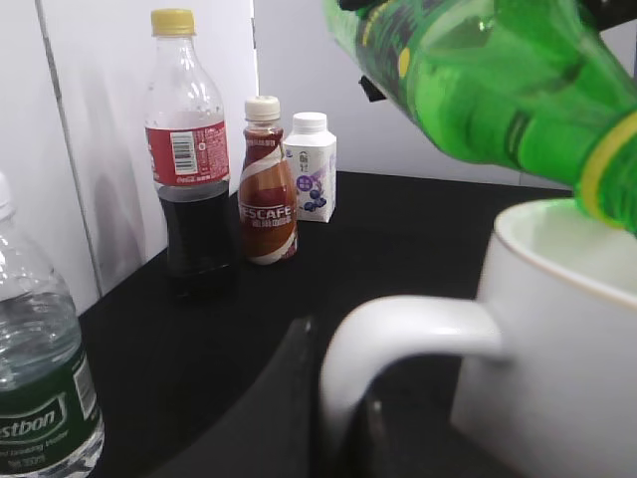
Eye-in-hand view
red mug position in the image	No red mug in this image.
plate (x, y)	Not visible.
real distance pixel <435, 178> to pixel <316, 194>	21 cm.
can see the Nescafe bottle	Y.
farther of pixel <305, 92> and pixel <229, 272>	Pixel <305, 92>.
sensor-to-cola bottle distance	35 cm.
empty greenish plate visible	N.
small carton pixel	<310, 164>
